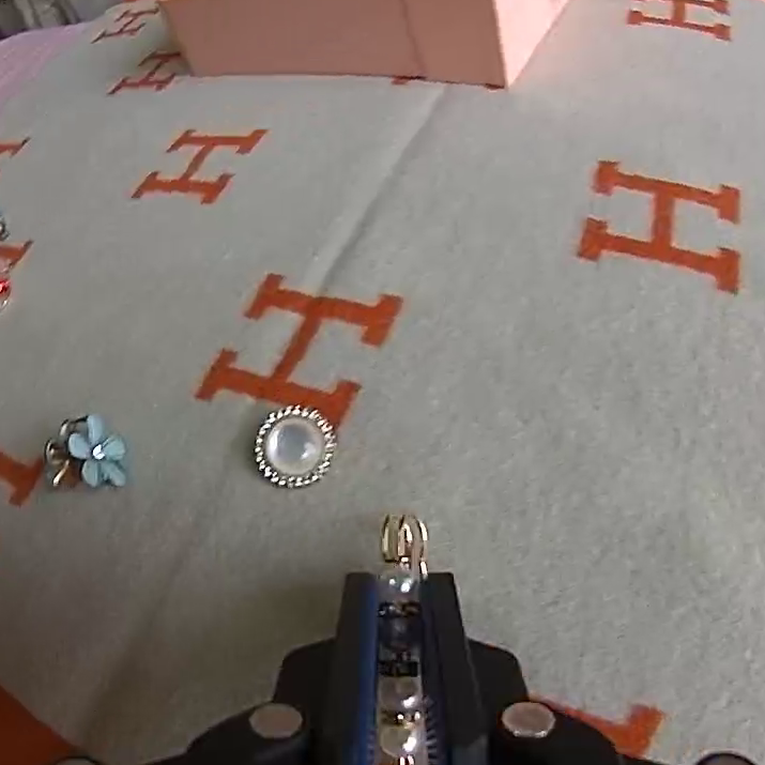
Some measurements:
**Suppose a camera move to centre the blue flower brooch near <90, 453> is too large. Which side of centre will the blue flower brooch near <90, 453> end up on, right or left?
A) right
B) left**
A

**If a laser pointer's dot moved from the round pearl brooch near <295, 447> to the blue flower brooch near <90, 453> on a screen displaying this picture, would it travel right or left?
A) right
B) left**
B

